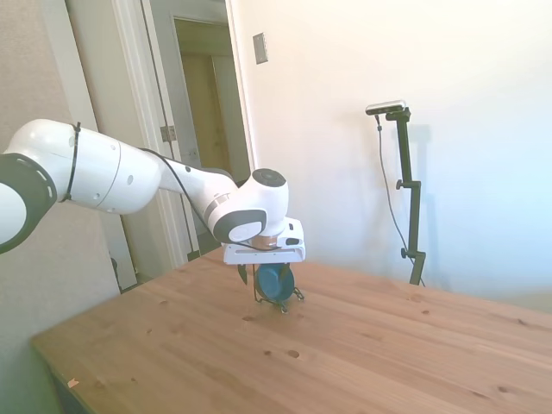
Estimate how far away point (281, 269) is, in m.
0.859
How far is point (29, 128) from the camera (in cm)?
42.0
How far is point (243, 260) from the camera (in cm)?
81.3
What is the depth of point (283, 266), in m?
0.851
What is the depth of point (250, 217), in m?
0.652
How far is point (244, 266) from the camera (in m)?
0.838
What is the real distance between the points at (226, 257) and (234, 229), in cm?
17.4
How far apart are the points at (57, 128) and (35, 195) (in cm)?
10.6
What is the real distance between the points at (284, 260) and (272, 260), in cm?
2.9
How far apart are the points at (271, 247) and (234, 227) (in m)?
0.145
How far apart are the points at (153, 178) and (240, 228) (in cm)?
19.9
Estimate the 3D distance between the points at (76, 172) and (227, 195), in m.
0.284
